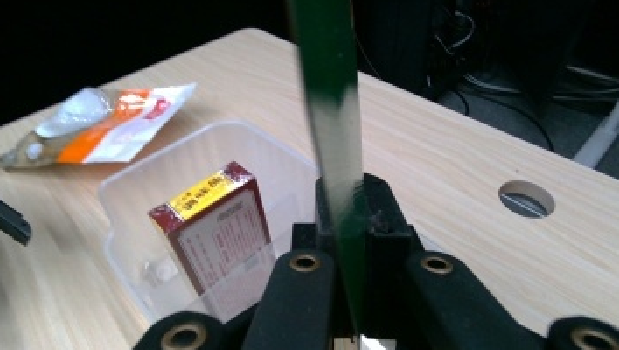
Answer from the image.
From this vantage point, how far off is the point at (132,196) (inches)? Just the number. 11.7
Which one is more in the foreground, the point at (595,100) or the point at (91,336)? point at (91,336)
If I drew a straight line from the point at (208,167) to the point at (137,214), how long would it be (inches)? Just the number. 2.8
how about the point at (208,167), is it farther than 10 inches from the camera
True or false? True.
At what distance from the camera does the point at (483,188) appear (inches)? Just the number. 14.8
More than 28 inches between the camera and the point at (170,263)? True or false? False.
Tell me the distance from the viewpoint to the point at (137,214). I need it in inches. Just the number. 12.1
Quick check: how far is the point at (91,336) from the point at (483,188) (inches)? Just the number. 14.4
